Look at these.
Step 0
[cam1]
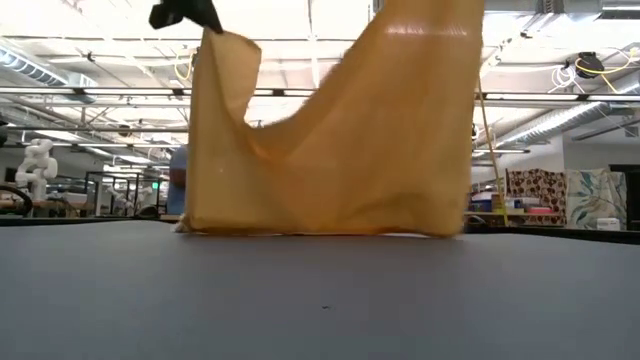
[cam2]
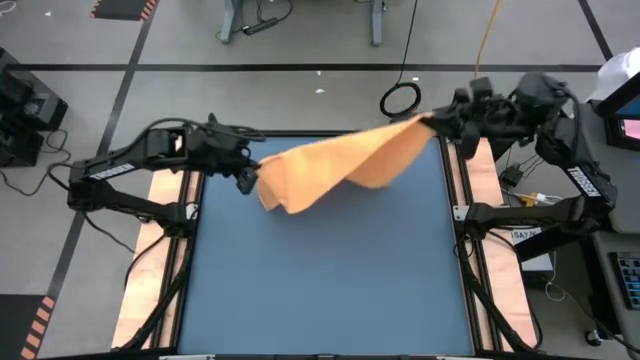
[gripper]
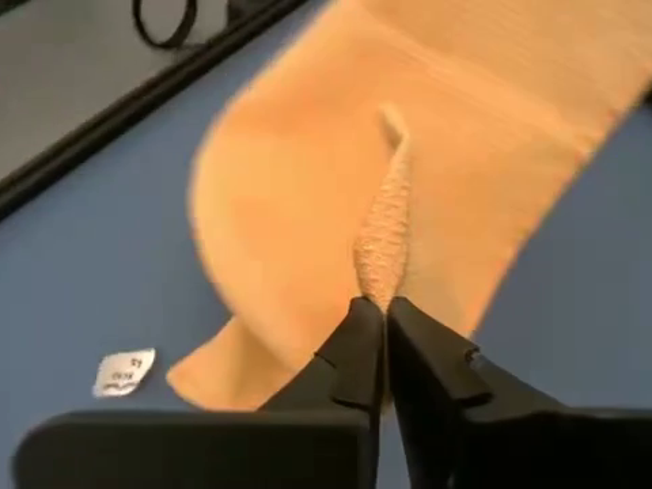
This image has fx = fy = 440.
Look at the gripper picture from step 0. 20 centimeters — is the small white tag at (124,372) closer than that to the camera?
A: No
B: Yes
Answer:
A
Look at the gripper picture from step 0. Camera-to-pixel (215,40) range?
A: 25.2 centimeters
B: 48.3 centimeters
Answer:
B
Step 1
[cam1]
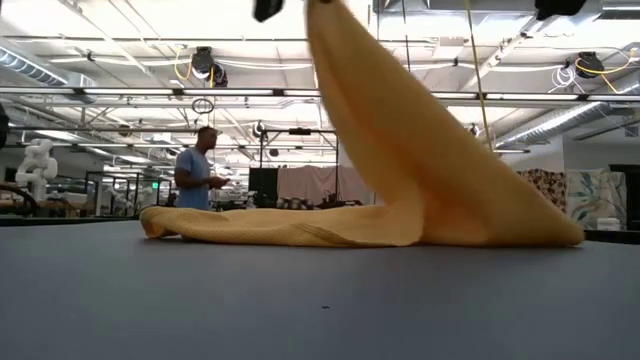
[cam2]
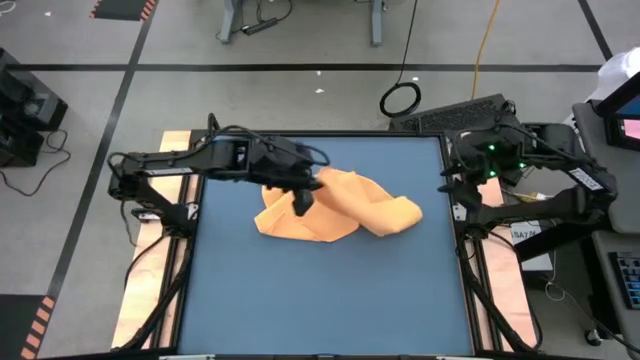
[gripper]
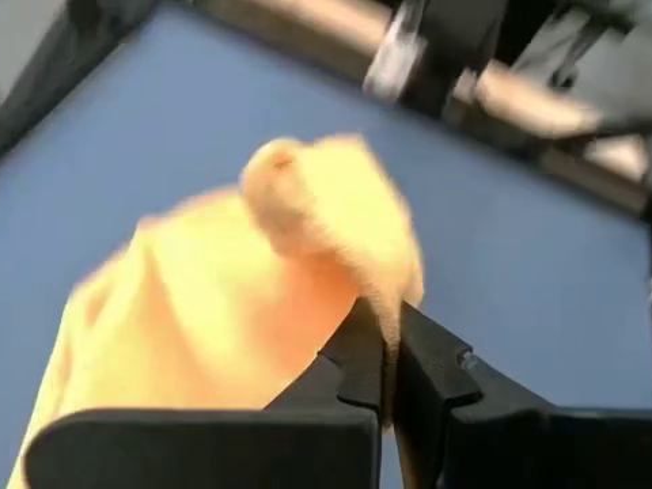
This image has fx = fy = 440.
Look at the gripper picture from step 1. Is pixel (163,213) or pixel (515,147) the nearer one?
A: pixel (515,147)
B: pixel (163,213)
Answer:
B
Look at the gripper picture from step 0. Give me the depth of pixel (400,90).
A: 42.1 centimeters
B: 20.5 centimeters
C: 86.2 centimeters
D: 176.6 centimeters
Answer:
B
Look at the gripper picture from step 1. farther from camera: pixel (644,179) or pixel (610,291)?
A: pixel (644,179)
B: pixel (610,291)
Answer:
A
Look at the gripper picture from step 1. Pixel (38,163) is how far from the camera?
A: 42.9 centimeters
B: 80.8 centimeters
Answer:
A
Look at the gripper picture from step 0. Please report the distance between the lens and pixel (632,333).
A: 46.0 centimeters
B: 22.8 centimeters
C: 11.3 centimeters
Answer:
A
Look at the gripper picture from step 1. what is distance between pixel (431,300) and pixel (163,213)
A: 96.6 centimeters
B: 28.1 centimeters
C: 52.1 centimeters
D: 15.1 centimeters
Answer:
B
